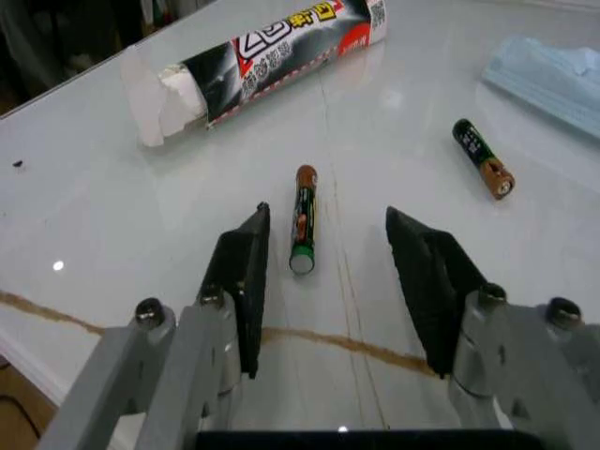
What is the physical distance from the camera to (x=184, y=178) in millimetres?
154

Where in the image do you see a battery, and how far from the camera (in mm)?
(303, 217), 126 mm

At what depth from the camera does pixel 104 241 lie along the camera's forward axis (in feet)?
0.426

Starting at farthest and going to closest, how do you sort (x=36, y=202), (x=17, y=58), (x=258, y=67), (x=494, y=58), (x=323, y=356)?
(x=17, y=58) → (x=494, y=58) → (x=258, y=67) → (x=36, y=202) → (x=323, y=356)

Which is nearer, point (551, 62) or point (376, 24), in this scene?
point (551, 62)

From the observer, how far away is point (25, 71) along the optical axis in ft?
4.787

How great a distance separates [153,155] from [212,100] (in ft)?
0.128

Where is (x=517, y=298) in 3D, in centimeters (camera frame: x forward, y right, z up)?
(11.5, 8.4, -2.1)

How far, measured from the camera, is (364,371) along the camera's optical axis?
0.099 metres

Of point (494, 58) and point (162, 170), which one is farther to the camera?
point (494, 58)

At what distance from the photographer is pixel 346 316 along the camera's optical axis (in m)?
0.112

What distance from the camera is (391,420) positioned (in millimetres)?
93

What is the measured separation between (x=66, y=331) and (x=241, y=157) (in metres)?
0.095

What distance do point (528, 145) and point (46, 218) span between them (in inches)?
9.79

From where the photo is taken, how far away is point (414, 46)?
0.246 metres

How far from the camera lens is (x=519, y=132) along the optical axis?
0.584ft

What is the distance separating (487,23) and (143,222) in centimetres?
31.4

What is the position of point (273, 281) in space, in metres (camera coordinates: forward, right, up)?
(0.121, -0.010, -0.017)
